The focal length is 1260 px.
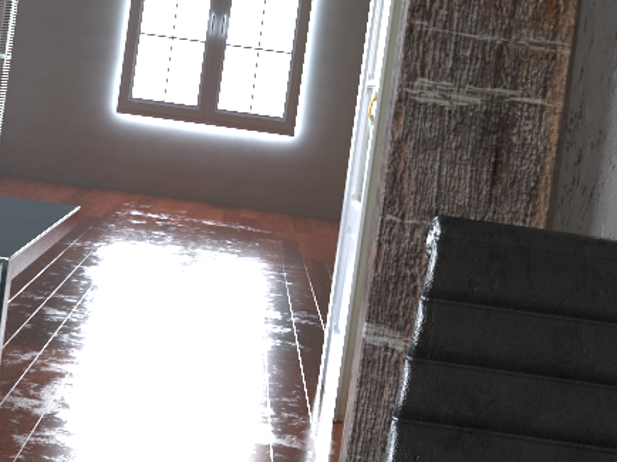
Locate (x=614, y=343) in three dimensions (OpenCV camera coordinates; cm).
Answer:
(25, 9, 110)

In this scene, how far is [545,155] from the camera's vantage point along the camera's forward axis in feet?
4.52

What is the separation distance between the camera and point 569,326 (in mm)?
1095

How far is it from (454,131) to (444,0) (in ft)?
0.46

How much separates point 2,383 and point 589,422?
3394 millimetres

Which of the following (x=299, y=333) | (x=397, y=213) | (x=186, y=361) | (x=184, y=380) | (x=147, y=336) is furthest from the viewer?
(x=299, y=333)

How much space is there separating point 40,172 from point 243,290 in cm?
481

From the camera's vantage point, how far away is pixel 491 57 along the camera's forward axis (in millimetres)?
1362

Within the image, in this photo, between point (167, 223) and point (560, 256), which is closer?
point (560, 256)

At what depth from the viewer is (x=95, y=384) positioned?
4.40 metres

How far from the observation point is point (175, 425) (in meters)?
4.06

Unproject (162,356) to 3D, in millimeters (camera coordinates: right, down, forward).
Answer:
(-575, 490, 4986)

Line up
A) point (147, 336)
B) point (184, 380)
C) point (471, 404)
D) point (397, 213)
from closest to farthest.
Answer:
point (471, 404)
point (397, 213)
point (184, 380)
point (147, 336)

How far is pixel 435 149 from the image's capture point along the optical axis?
1.37 m

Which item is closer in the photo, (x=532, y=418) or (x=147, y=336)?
(x=532, y=418)

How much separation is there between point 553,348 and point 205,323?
4.73 meters

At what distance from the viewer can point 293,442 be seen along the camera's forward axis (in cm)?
408

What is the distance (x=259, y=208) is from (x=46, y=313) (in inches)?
229

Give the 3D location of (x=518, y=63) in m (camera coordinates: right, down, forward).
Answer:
(0.22, -0.18, 1.36)

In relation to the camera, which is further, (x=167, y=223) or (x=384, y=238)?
(x=167, y=223)

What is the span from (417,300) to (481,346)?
303 mm

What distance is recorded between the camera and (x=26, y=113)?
11.0 m

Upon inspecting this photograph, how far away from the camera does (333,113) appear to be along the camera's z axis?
11.1 metres
